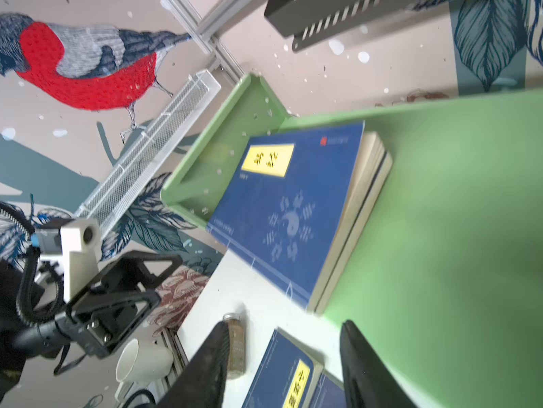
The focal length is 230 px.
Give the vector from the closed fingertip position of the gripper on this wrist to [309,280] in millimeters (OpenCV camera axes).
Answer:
(22, 0, 63)

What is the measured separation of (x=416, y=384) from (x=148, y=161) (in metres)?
0.66

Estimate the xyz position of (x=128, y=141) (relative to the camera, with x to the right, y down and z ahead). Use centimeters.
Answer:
(-36.7, -15.2, 61.2)

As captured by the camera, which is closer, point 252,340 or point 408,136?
point 408,136

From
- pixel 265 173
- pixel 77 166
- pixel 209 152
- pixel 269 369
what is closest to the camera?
pixel 265 173

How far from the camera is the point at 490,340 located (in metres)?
0.10

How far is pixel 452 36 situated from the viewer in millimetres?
335

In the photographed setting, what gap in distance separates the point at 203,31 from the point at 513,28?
63.0 cm

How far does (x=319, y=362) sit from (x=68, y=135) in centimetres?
69.8

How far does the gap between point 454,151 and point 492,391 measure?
136 mm

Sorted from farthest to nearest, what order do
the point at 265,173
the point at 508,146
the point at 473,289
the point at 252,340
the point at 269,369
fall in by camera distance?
the point at 252,340
the point at 269,369
the point at 265,173
the point at 508,146
the point at 473,289

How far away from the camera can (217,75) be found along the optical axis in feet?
2.26

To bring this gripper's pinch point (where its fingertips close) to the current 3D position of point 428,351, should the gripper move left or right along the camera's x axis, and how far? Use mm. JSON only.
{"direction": "right", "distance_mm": 79}

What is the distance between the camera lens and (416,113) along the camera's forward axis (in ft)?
0.65

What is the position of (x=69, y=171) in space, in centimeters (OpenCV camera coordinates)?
(-46.8, -7.2, 55.9)

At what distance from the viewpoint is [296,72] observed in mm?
589

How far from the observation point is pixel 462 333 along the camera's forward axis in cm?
11.3

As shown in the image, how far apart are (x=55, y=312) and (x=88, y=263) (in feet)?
0.19

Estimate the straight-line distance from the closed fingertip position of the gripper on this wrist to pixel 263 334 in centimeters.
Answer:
47.4

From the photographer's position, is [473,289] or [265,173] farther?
[265,173]

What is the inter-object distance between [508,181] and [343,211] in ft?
0.33

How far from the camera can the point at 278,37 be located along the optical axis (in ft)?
1.75

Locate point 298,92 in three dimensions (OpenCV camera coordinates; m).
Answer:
(0.080, -0.297, 0.645)

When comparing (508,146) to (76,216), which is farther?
(76,216)

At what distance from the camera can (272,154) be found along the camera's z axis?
0.822ft

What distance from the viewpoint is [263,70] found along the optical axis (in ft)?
2.15

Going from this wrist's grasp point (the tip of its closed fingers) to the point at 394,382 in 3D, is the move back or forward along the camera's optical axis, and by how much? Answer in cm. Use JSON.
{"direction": "back", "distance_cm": 3.2}
